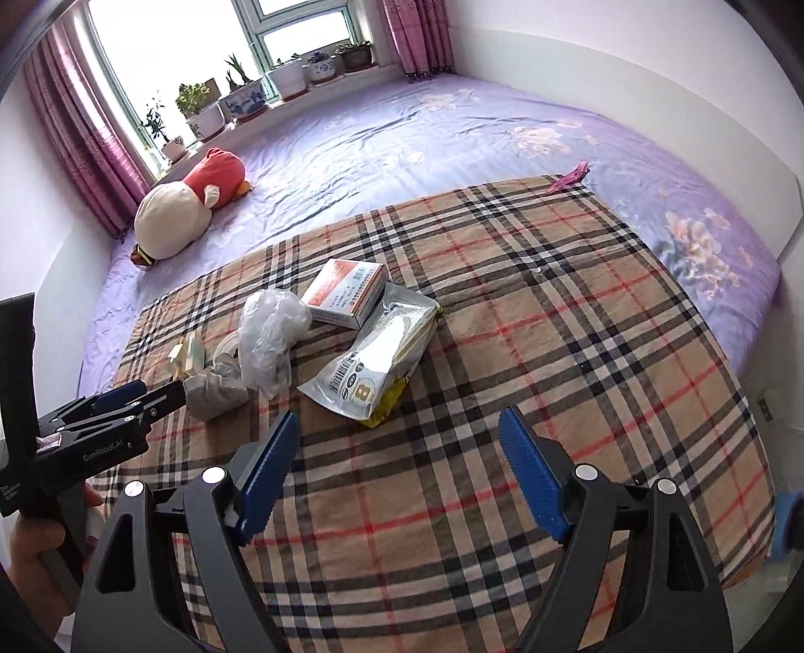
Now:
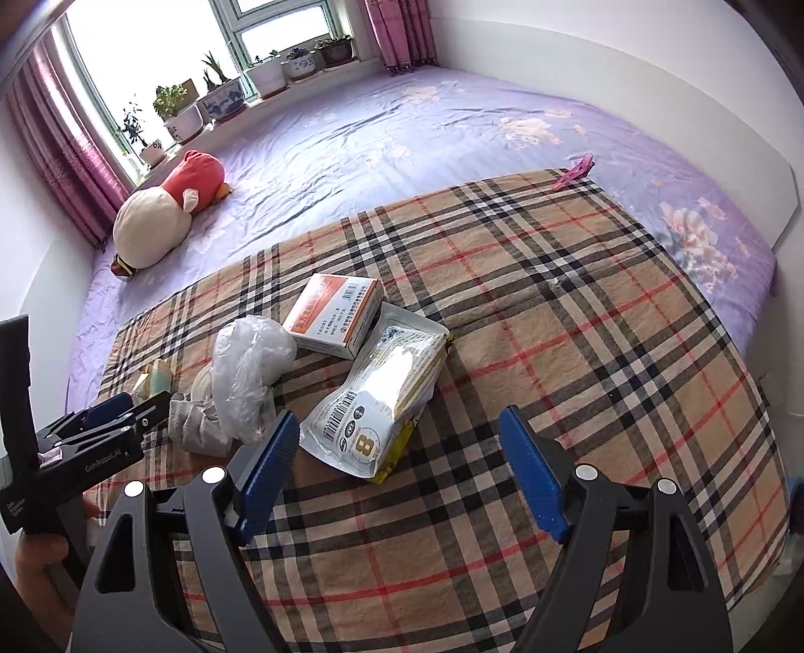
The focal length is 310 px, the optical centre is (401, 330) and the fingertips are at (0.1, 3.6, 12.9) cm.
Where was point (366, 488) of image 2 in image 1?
[361, 435]
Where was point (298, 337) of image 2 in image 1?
[314, 309]
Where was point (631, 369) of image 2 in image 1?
[603, 346]
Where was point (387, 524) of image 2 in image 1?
[377, 465]
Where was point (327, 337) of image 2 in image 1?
[338, 309]
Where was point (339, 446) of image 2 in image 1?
[342, 395]
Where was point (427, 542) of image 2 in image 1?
[411, 484]
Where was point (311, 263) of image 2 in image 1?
[327, 252]
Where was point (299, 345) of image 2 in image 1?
[313, 317]
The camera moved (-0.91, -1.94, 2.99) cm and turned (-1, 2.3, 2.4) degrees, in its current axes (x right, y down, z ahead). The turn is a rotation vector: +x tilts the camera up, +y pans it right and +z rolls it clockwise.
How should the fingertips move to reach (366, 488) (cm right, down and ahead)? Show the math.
Match in image 1: (361, 435)
Lens distortion: too large to triangulate
Depth by eye ~ 13.1 cm
Right of the camera ~ -1.7 cm
Down from the camera ~ 7.4 cm
From the fingertips = (right, down, depth) - fingertips = (-1.7, 7.4, 13.1) - (0.1, 3.6, 12.9) = (-1.8, 3.8, 0.2) cm
If I closed now, would that point be between the fingertips? no
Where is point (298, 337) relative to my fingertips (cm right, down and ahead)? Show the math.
Match in image 1: (314, 309)
Lens distortion: small
With the camera's turn undone = (314, 309) rotated by (1, -2.3, -2.4) degrees = (299, 307)
Parallax in y = 307 - 337 = -30 px
Pixels from centre = 307 - 330 = -23 px
Depth = (focal length * move down - pixels from centre * move ahead) / parallax = (310 * (-1.94) - (-23) * 2.99) / (-30) = (-601.4 - (-68.77)) / (-30) = -532.63 / (-30) = 17.8 cm
Right of the camera ~ -6.1 cm
Down from the camera ~ 0.4 cm
From the fingertips = (right, down, depth) - fingertips = (-6.1, 0.4, 17.8) - (0.1, 3.6, 12.9) = (-6.2, -3.2, 4.9) cm
If I closed now, would that point be between the fingertips? no
